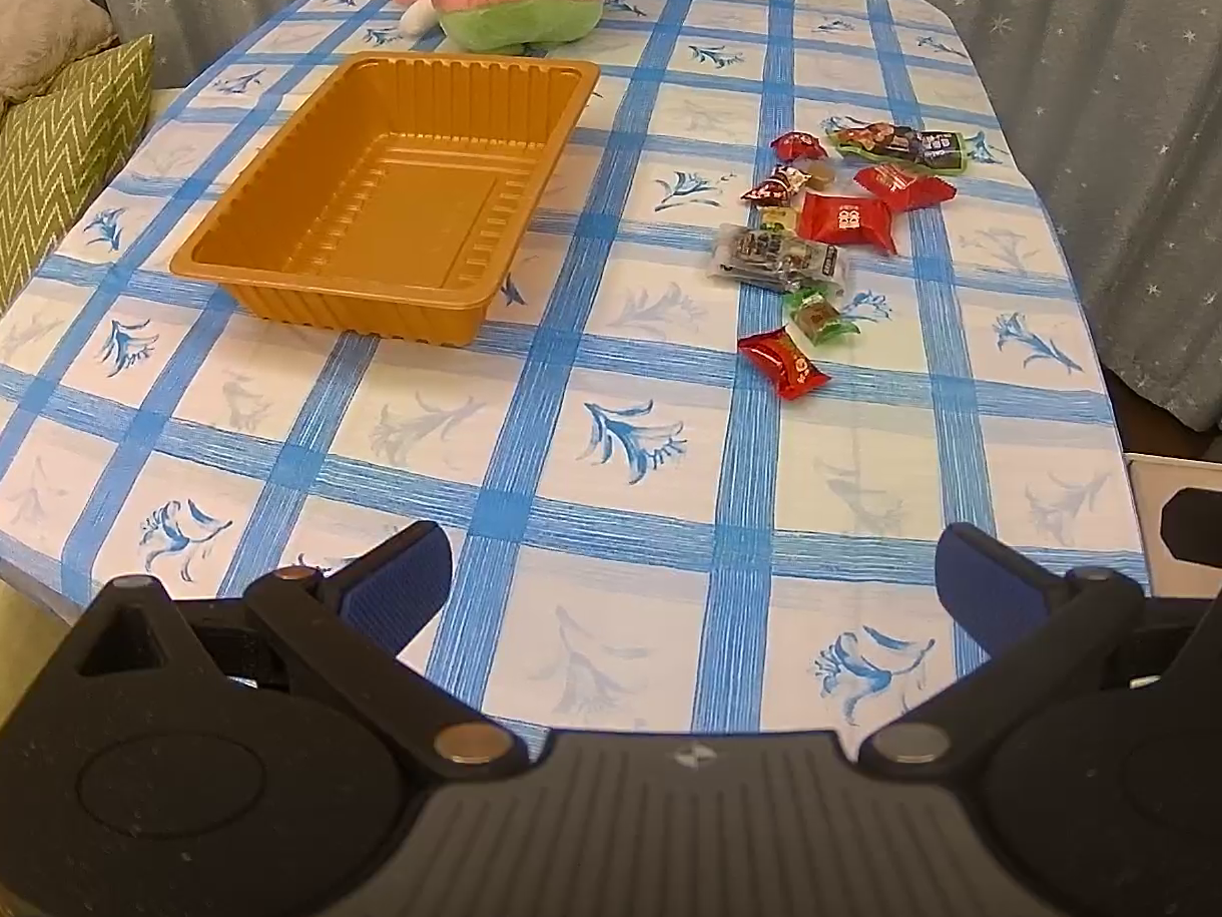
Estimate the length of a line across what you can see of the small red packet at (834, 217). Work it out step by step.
Physical size ≈ 6.3 cm
Endpoints: (800, 211), (891, 227)
Apparent size = √((891 - 800)² + (227 - 211)²) = 92 px
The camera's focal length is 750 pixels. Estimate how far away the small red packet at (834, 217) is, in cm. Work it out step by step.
Distance = focal length × physical size / apparent size = 750 × 6.3 / 92 = 51.4 cm
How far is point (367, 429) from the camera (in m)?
0.37
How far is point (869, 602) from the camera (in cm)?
32.4
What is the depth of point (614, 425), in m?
0.39
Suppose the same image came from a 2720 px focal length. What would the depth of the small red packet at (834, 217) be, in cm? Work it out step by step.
Distance = focal length × physical size / apparent size = 2720 × 6.3 / 92 = 186.3 cm
